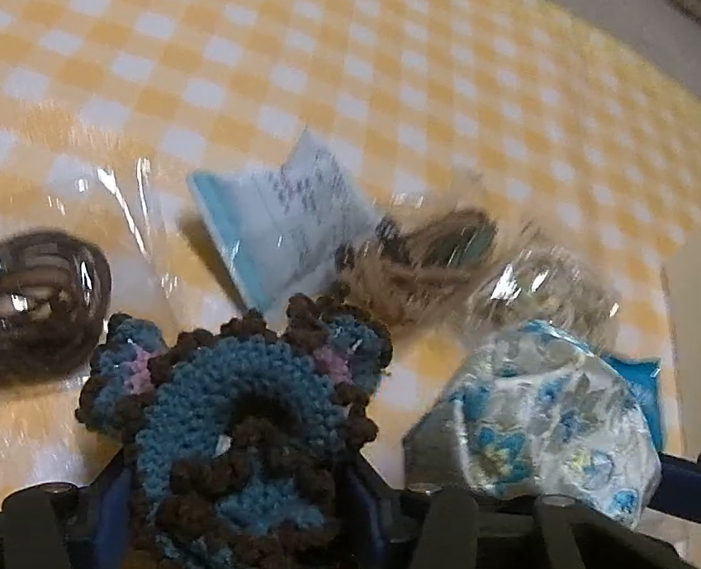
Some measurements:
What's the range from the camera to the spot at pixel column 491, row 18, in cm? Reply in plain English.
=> In this image, the depth of the spot at pixel column 491, row 18 is roughly 46.6 cm.
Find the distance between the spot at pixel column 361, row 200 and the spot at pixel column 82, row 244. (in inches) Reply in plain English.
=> The distance from the spot at pixel column 361, row 200 to the spot at pixel column 82, row 244 is 5.0 in.
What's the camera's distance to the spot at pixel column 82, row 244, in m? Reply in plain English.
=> The distance from the camera to the spot at pixel column 82, row 244 is 0.199 m.
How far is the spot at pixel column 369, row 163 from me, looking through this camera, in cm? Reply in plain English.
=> From the viewpoint of this photo, the spot at pixel column 369, row 163 is 31.7 cm away.
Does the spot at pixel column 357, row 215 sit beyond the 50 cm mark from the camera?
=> no
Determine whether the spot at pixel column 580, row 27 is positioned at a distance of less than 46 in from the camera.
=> yes
